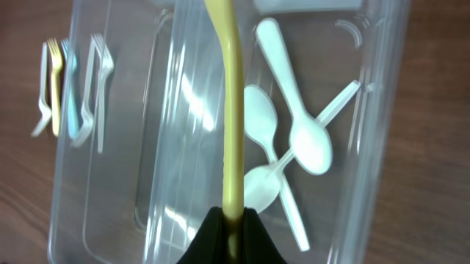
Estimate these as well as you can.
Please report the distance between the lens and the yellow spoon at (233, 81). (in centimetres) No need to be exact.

Around 9 cm

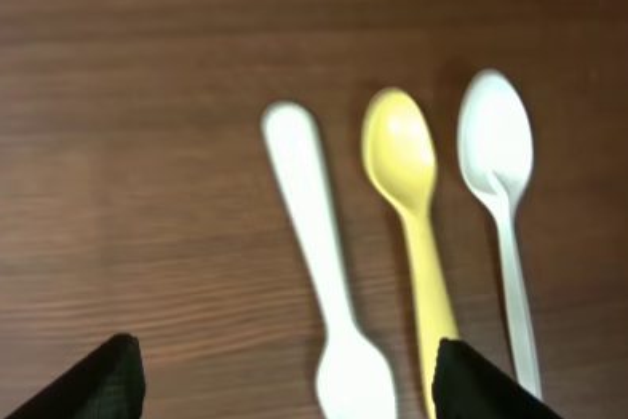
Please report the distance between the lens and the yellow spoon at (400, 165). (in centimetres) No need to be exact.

Around 24 cm

